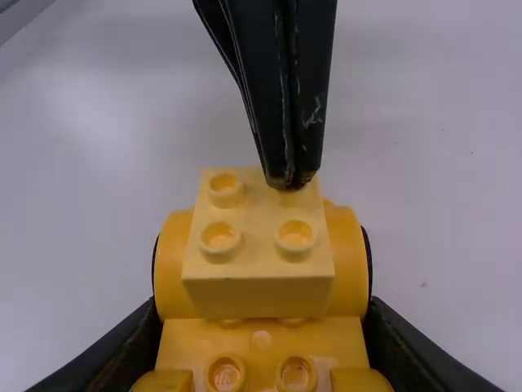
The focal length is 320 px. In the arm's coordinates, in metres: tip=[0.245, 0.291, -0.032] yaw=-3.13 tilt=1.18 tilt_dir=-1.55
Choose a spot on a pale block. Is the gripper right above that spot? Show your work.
Pale block: pixel (258, 286)
Where the gripper would land: (264, 317)
Gap right in the picture ≈ 0.000 m
Gap up in the picture ≈ -0.005 m, after correcting for the viewing angle (in raw pixels, the point is above the landing spot)
Picture right, in the arm's axes = (cos(yaw), sin(yaw)) = (cos(-3.13), sin(-3.13)) = (-1.000, -0.012)
Picture up, in the arm's axes = (-sin(yaw), cos(yaw)) = (0.012, -1.000)
Move = gap right * picture right + gap up * picture up = 0.000 * (-1.000, -0.012) + (-0.005) * (0.012, -1.000) = (0.000, 0.005) m
Target = tip + move = (0.245, 0.291) + (0.000, 0.005) = (0.245, 0.296) m
Distance to move = sqrt(0.000^2 + 0.005^2) = 0.005 m
Lined up (within 0.02 m)? 0.005 < 0.02, so yes
